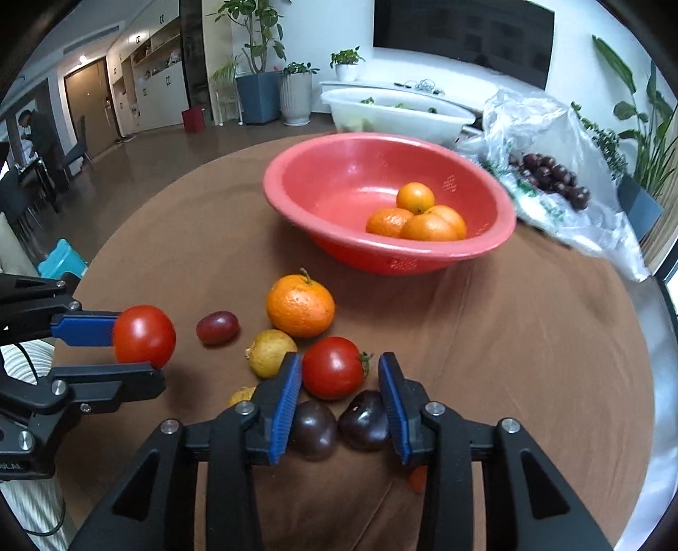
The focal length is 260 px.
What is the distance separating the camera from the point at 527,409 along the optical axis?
122 millimetres

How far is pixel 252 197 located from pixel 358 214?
12.0cm

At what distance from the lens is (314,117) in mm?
2109

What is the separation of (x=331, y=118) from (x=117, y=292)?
8.224ft

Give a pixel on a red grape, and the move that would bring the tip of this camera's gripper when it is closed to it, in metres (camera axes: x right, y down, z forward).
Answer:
(216, 327), offset (-0.074, -0.017, 0.013)

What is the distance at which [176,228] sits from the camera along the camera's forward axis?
0.23 metres

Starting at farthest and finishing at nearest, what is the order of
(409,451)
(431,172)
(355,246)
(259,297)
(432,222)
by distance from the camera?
(431,172) → (259,297) → (432,222) → (355,246) → (409,451)

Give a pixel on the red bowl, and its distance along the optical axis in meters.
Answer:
(275,187), 0.161 meters

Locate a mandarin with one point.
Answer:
(299, 307)

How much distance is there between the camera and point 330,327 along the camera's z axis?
161 millimetres

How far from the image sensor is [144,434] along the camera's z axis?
10.8 centimetres

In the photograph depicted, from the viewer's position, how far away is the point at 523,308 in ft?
0.56

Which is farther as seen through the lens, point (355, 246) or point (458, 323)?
point (458, 323)

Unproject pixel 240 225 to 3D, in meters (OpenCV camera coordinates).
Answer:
(-0.094, -0.065, 0.228)

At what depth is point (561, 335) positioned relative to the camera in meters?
0.15

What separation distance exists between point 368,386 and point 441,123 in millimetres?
303

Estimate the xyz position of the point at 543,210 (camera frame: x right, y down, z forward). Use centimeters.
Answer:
(21.8, -9.0, 20.3)

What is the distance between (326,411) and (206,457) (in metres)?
0.06

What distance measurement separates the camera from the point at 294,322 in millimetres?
136

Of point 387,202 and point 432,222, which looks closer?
point 432,222
